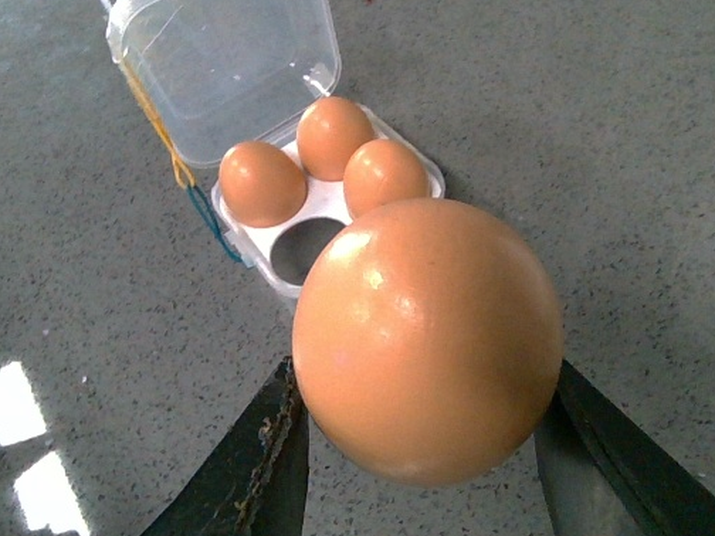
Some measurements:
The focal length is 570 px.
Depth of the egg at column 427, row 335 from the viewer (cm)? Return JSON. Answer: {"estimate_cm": 7.1}
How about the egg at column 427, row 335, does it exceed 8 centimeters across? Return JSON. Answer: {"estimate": false}
